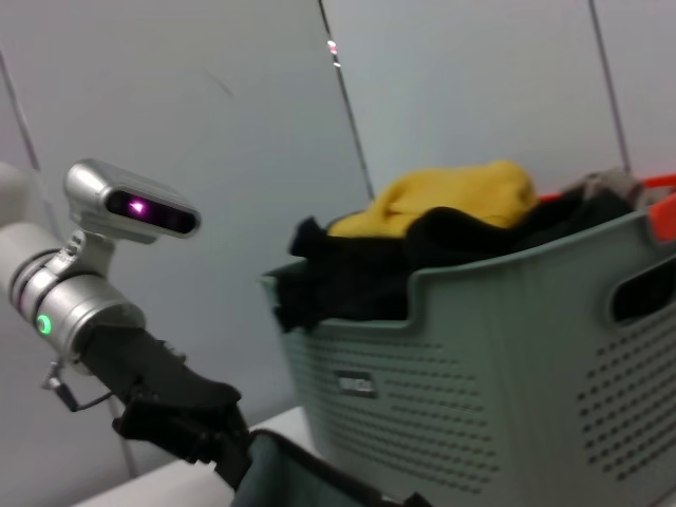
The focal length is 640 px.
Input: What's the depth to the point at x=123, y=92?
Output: Roughly 73.8 cm from the viewpoint.
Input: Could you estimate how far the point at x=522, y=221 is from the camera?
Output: 43.0 cm from the camera.
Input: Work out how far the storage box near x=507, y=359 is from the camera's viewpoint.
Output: Maybe 38.6 cm.
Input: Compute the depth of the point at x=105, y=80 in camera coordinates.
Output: About 72.8 cm from the camera.
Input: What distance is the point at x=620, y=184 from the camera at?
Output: Depth: 49.1 cm.
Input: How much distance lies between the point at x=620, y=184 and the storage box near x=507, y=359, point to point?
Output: My estimate is 19.3 cm.
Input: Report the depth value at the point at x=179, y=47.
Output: Depth: 76.8 cm.
